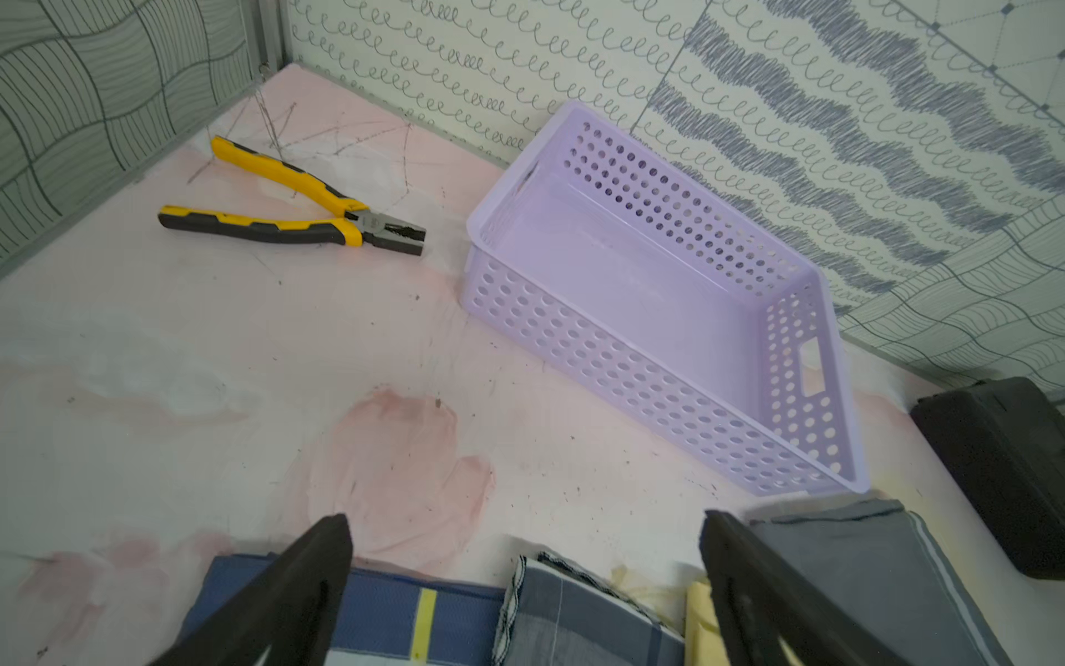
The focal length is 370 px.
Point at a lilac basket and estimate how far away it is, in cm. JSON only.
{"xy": [623, 273], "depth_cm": 40.9}
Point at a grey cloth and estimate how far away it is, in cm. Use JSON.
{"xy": [863, 549], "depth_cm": 32.8}
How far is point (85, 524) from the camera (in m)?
0.180
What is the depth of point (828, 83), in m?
0.339
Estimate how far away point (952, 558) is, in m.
0.372
